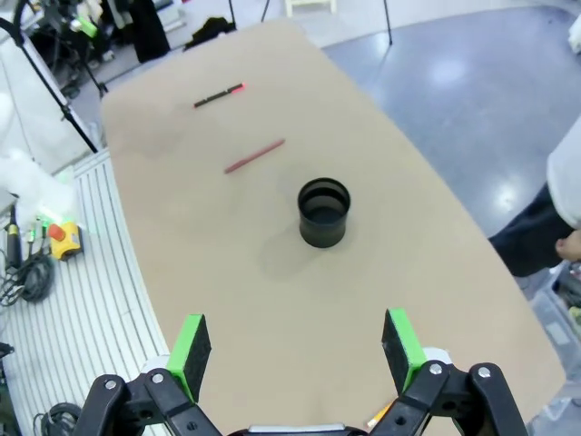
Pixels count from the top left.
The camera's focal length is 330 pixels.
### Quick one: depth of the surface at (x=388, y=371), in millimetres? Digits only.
478

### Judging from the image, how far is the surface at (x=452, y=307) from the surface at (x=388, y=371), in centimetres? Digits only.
15.6

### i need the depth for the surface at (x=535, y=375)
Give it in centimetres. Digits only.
43.5

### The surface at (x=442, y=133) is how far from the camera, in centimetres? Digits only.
181.5

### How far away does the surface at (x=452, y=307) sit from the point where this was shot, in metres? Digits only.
0.509

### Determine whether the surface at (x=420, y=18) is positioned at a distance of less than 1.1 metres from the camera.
no

